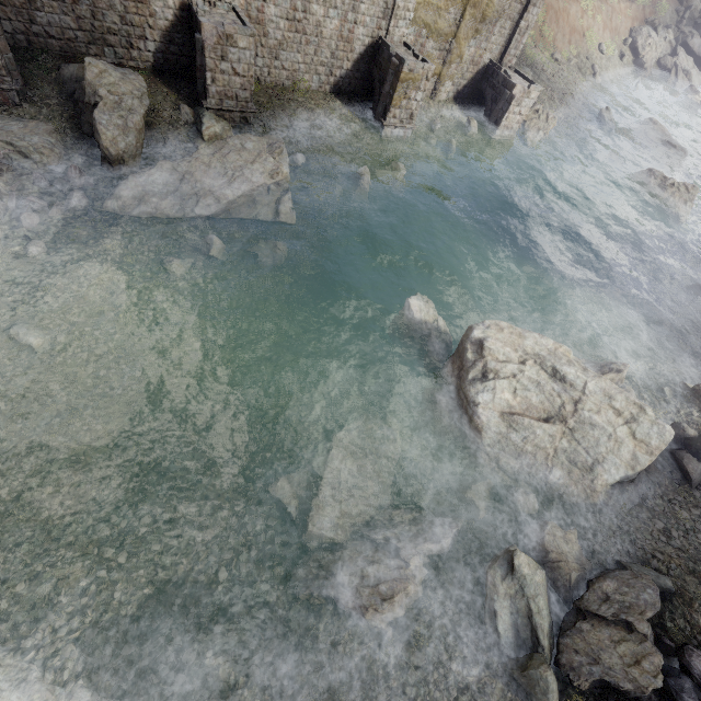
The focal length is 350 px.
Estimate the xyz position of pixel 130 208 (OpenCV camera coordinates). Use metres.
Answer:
(-8.47, -5.47, 13.52)

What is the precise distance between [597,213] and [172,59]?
26.4 metres

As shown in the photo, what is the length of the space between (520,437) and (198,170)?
52.5 feet

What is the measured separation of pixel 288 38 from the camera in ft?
58.5

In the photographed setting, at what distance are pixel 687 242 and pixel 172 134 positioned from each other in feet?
104

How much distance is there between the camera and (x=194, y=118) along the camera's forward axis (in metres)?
16.4

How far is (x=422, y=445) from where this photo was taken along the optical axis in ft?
39.2

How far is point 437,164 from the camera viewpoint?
21672mm

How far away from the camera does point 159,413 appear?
10.6m

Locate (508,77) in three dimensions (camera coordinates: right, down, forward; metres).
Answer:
(10.36, -17.88, 22.94)

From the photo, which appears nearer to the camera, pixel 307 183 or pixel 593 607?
pixel 593 607

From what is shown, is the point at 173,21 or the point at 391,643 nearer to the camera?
the point at 391,643

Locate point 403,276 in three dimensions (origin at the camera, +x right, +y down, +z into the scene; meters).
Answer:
(2.49, -3.46, 16.42)

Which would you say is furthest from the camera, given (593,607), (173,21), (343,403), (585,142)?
(585,142)

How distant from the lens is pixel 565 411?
10688 millimetres

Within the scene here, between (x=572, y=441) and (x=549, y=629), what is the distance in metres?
5.00

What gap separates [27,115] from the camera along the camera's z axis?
44.5 feet

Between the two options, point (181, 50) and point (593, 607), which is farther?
point (181, 50)

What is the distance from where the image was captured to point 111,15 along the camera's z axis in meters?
14.5

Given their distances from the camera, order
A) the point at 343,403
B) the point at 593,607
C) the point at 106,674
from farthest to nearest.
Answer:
the point at 343,403 > the point at 593,607 > the point at 106,674

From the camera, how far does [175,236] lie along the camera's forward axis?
45.3 feet

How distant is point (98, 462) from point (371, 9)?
24.2m

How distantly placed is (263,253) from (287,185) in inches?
165
